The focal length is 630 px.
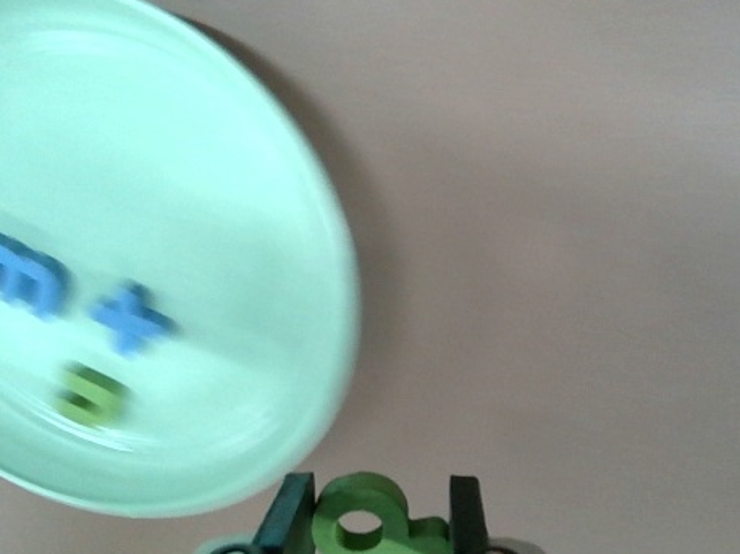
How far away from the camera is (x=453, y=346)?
0.242 m

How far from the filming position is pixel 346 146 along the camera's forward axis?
22.3cm

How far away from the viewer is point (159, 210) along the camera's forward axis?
0.239m

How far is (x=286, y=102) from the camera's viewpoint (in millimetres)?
222

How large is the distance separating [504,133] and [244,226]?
99 millimetres

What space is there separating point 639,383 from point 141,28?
0.216 metres

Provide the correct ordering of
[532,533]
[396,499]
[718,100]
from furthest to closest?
[532,533], [718,100], [396,499]

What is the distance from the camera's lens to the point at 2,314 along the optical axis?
0.874 ft

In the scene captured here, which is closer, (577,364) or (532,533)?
(577,364)

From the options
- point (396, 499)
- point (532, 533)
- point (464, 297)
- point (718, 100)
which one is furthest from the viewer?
point (532, 533)

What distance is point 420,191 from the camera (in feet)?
0.736

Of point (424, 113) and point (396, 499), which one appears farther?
point (424, 113)

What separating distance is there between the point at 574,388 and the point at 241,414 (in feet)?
0.442

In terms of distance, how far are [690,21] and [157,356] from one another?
23.0 centimetres

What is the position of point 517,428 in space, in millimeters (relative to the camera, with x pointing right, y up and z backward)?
(60, -62, -250)

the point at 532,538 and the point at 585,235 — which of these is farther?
the point at 532,538

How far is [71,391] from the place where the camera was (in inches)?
10.72

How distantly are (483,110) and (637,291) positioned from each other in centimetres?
8.7

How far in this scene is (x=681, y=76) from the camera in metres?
0.198

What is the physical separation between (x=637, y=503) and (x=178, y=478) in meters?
0.192

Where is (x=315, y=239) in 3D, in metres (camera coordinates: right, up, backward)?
(-0.019, 0.013, -0.223)

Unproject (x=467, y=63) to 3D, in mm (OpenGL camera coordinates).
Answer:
(33, 71, -208)

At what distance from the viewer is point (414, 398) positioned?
25.3 centimetres
